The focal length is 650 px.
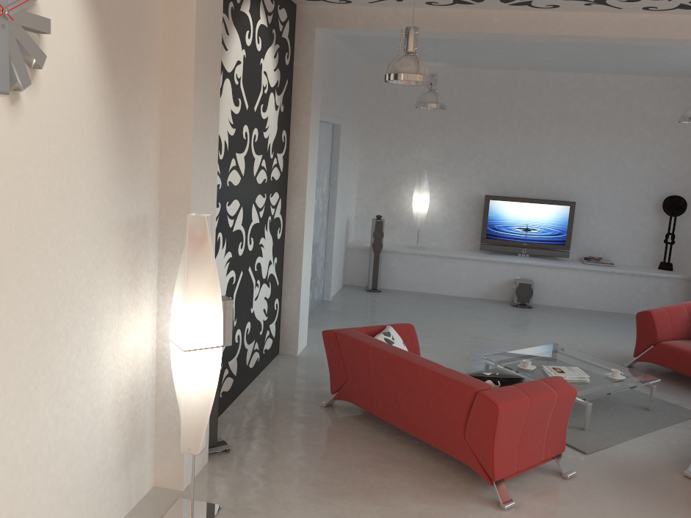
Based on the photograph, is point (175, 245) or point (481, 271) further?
point (481, 271)

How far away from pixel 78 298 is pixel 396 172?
794 centimetres

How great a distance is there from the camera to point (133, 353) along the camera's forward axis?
12.1 feet

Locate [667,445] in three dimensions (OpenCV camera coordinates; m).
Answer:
(2.58, 1.49, 5.23)

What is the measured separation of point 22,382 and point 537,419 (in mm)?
3138

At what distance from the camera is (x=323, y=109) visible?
778cm

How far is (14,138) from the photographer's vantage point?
2549 millimetres

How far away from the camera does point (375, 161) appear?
10627 mm

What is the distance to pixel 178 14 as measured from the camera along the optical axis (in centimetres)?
361

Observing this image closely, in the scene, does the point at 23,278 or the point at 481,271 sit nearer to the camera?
the point at 23,278

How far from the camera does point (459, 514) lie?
4037 millimetres

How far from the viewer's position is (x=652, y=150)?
983 centimetres

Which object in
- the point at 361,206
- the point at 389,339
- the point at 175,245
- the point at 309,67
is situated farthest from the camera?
the point at 361,206

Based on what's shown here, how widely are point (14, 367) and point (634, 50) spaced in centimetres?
737

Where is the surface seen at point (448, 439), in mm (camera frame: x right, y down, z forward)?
(697, 1222, 4430)

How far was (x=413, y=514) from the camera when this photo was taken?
4.00 m

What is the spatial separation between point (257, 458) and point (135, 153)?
2.30m

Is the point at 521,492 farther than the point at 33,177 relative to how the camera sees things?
Yes

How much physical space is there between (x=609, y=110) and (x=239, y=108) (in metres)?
6.94

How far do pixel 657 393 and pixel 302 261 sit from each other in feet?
12.3

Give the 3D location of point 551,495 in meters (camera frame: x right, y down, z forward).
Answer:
(1.37, 1.57, 4.34)

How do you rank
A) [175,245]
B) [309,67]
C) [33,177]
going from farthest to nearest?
[309,67] → [175,245] → [33,177]

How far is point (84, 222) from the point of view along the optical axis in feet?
10.1
